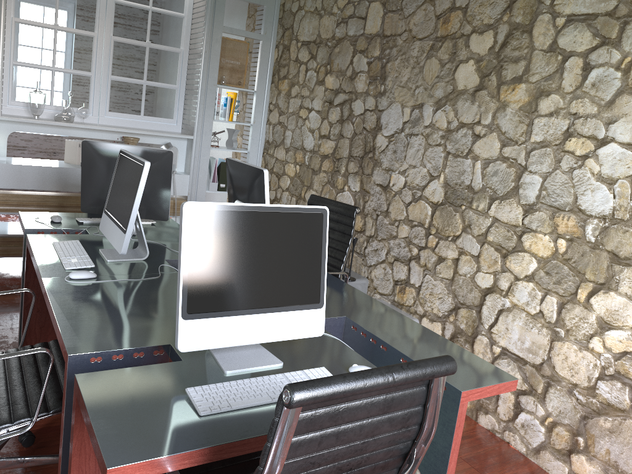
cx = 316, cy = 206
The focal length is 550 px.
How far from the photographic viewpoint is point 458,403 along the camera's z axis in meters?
1.67

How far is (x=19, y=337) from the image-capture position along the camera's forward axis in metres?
2.93

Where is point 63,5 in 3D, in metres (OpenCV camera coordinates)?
(-2.03, -1.62, 4.41)

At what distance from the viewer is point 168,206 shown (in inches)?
122

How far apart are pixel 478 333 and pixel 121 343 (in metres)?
1.97

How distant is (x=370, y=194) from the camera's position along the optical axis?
3.79 metres

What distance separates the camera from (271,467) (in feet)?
3.26

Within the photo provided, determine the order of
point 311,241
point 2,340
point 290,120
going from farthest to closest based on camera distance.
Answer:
point 290,120 > point 2,340 > point 311,241

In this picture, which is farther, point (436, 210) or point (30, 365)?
point (436, 210)

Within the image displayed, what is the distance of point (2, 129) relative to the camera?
421 centimetres

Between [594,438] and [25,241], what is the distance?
9.51 ft

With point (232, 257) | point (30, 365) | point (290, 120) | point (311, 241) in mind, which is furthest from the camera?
point (290, 120)

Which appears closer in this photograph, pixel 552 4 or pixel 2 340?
pixel 552 4

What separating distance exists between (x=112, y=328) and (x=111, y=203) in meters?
1.01

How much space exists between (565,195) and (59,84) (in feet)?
12.9

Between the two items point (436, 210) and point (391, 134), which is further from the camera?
point (391, 134)

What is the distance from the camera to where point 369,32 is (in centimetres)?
387

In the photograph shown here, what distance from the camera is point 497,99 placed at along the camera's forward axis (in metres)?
2.90

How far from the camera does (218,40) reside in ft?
15.6

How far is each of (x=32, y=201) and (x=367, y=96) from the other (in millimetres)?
2691

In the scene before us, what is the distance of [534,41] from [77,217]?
106 inches

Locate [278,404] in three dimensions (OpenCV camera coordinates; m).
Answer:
(-0.07, 0.35, 0.97)

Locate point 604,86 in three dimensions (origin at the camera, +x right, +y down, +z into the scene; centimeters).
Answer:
(127, -53, 241)
